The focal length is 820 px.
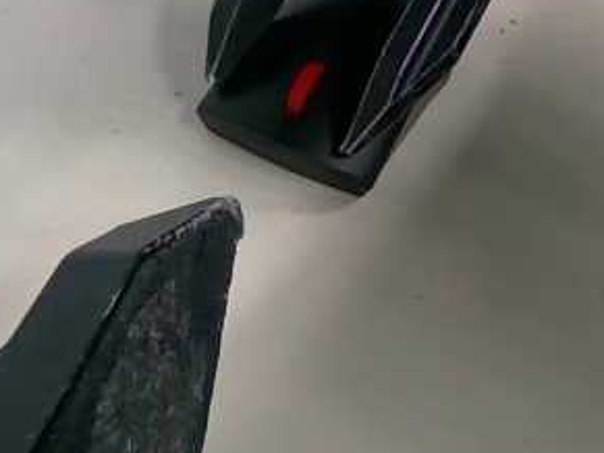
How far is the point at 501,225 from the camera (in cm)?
23.8

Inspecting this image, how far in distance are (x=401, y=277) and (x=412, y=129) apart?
6.1 centimetres

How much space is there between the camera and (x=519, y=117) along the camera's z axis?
277 mm

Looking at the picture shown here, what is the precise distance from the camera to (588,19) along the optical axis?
0.334 m

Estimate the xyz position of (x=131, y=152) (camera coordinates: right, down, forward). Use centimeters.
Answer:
(-4.6, -2.1, 23.7)

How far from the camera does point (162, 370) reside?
81 mm

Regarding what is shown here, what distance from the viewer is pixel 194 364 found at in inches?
3.59

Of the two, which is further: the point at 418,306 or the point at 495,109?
the point at 495,109

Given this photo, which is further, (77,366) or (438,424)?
(438,424)

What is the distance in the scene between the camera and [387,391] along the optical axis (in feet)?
0.643

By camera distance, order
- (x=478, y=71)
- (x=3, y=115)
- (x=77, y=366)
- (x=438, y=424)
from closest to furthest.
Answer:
(x=77, y=366) → (x=438, y=424) → (x=3, y=115) → (x=478, y=71)

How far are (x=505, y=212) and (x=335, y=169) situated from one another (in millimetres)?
54

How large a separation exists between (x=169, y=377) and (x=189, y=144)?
16.5 centimetres

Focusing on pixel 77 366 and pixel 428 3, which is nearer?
pixel 77 366

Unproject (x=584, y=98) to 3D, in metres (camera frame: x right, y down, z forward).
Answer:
(0.106, -0.047, 0.294)

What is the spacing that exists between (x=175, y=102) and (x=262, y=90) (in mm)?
28

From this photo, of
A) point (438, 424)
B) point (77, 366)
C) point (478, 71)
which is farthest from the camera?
point (478, 71)

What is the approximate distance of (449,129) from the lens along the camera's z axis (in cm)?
26.5

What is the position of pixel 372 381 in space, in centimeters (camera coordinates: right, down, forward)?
(1.7, 3.6, 19.7)

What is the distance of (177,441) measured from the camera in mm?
85

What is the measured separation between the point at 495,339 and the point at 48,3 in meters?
0.180

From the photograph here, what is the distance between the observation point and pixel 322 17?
256 mm
